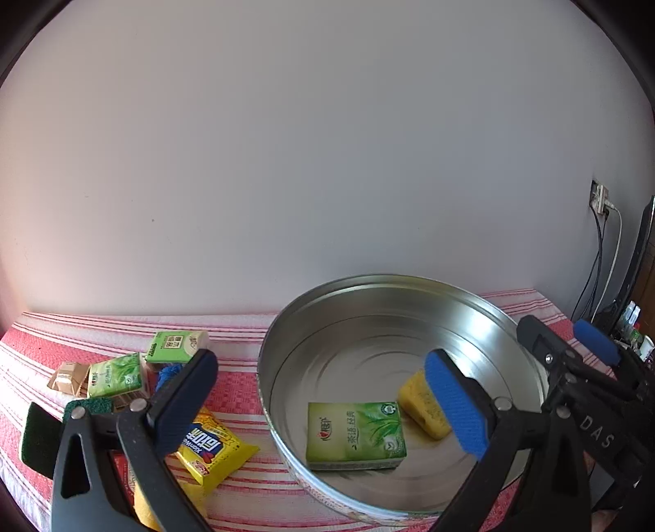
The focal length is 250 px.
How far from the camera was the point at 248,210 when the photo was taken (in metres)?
0.27

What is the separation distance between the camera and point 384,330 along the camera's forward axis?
0.30 m

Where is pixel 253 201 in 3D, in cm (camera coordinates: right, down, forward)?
(-7.7, -8.8, 27.1)

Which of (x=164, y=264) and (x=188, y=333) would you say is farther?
(x=164, y=264)

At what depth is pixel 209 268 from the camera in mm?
300

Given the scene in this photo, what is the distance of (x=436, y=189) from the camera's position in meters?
0.29

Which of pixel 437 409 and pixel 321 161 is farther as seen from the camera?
pixel 321 161

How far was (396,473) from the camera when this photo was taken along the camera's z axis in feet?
0.49

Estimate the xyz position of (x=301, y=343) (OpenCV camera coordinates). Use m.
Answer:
(-0.020, 0.067, 0.252)

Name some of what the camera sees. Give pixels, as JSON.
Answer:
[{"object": "green scourer", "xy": [92, 405]}]

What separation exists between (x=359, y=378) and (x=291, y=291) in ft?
0.48

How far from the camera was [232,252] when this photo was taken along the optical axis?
0.29 metres

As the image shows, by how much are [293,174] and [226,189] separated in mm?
78

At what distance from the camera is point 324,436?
0.16 m

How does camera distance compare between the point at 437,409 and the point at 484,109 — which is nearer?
the point at 437,409

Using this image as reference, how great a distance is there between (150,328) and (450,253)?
1.480 feet

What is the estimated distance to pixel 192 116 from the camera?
20.8 centimetres

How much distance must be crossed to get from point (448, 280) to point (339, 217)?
21.0 cm
